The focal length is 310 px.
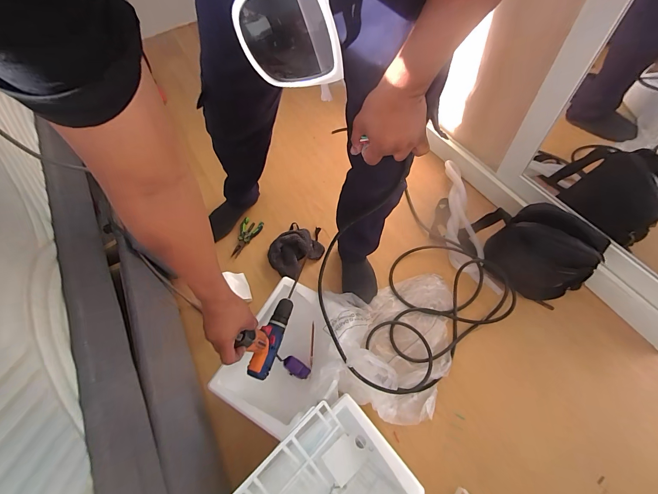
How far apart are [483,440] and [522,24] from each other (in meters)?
1.00

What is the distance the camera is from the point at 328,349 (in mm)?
759

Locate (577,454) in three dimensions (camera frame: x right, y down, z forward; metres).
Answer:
(0.573, 0.479, 0.694)

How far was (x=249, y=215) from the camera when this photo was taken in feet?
3.60

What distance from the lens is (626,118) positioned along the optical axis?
112.6 cm

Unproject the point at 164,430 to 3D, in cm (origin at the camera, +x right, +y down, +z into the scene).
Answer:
(-32.1, 36.0, 60.5)

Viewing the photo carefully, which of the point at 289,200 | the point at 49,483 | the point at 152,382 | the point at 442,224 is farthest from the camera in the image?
the point at 289,200

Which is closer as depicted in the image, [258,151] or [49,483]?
[49,483]

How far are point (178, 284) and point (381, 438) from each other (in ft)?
2.33

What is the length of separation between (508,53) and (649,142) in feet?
2.32

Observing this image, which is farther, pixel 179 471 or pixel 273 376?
pixel 273 376

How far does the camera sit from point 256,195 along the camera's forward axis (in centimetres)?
112.0

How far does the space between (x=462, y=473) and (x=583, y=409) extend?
0.35m

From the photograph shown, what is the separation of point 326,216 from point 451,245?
429 mm

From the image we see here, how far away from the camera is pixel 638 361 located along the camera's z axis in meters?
0.78

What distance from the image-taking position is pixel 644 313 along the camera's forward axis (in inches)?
30.90

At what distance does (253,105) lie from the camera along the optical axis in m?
0.63

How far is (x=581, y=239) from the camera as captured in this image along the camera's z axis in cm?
70.7

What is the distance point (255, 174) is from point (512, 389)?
2.948 ft

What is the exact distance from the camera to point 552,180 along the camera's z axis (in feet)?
3.32

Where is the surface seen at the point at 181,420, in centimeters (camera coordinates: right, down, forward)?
(-31.8, 37.4, 66.6)

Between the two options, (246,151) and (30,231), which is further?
(246,151)

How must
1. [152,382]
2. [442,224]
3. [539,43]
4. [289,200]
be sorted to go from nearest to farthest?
[152,382] → [539,43] → [442,224] → [289,200]
